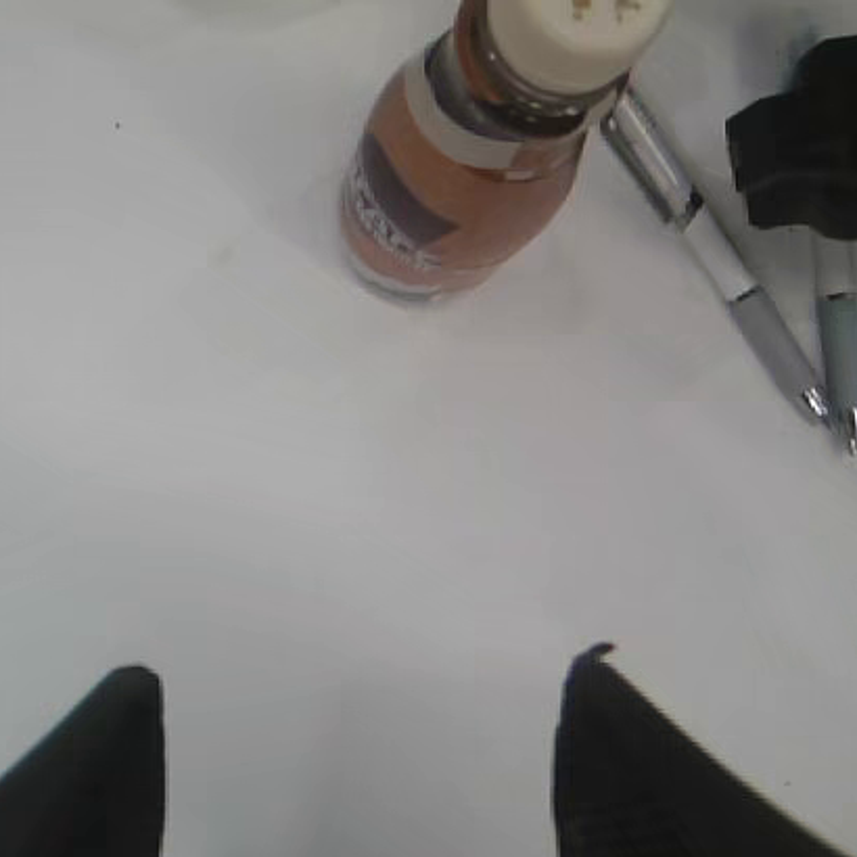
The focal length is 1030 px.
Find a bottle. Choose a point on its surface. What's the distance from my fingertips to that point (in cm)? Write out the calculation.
Where the fingertips would meet: at (362, 738), depth: about 12.0 cm
Bottle: at (462, 168), depth: about 24.3 cm
Forward = object depth - fingertip depth = 24.3 - 12.0 = 12.3 cm
Right of the fingertips: about 2.6 cm
Down from the fingertips: about -10.2 cm
Total distance = sqrt(forward^2 + right^2 + down^2) = sqrt(12.3^2 + 2.6^2 + (-10.2)^2) = 16.2 cm
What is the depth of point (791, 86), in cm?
36.7
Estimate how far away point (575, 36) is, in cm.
18.8
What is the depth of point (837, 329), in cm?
36.0
